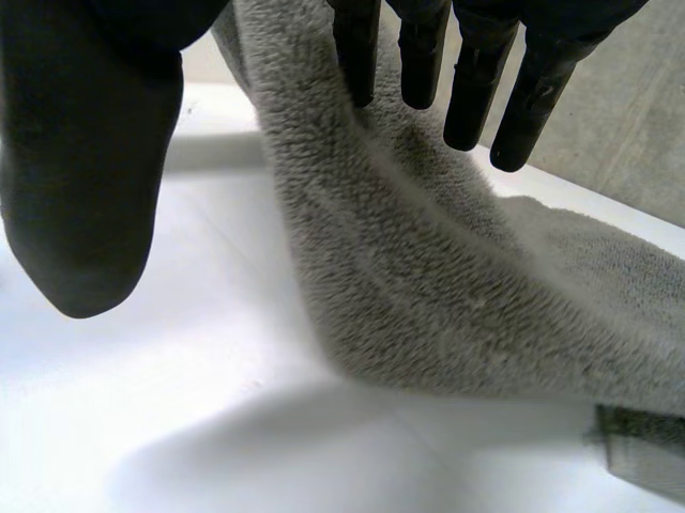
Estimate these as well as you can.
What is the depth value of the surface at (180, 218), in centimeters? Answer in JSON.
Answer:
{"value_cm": 27.1}
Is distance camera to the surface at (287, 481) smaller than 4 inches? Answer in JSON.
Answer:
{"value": false}
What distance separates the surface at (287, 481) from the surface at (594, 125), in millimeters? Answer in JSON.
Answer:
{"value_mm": 627}
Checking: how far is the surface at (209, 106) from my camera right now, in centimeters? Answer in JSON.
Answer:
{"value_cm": 58.5}
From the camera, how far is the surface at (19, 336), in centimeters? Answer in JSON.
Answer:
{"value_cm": 17.7}
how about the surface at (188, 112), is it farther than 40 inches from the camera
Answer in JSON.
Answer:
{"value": false}
